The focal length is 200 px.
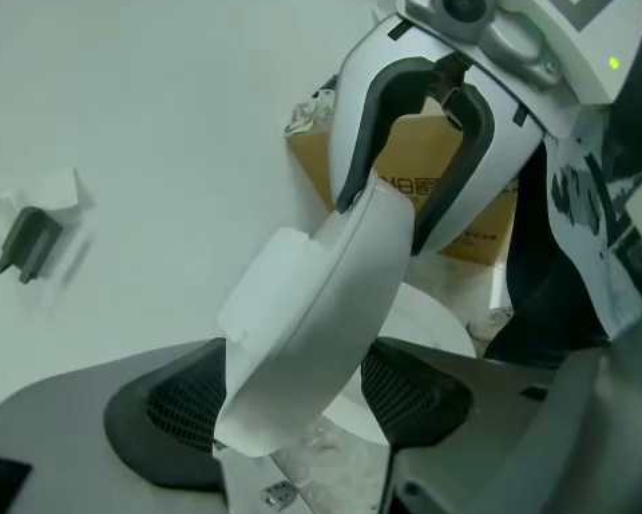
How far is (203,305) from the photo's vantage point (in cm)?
65.6

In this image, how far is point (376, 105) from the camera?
85mm

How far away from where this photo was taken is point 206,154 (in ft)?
1.748

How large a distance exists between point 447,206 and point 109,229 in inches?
26.96

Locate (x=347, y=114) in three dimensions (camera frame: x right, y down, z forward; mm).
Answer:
(15, -72, 89)

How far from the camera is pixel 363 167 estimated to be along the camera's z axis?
0.331 feet

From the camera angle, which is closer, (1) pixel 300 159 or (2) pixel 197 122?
(2) pixel 197 122

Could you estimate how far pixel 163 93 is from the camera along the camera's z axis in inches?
14.36

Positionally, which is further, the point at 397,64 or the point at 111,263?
the point at 111,263

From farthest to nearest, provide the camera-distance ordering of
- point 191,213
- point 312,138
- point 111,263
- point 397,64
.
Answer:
1. point 312,138
2. point 191,213
3. point 111,263
4. point 397,64

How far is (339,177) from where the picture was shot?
0.106m

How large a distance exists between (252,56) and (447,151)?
2.475ft

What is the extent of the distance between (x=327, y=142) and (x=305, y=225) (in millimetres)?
415

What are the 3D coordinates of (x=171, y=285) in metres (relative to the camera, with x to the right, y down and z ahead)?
(-0.477, 0.102, 0.548)

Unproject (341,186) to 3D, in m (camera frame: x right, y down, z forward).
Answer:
(0.012, -0.038, 0.107)

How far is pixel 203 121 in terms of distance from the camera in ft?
1.605

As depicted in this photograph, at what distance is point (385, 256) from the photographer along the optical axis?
0.090 metres

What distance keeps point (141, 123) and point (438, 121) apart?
79.2 cm

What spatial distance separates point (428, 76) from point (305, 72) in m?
1.021

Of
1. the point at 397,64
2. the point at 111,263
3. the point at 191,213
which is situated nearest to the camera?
the point at 397,64

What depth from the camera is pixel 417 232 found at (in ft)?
0.334

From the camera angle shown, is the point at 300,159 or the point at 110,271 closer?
the point at 110,271

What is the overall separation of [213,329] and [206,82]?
2.938ft
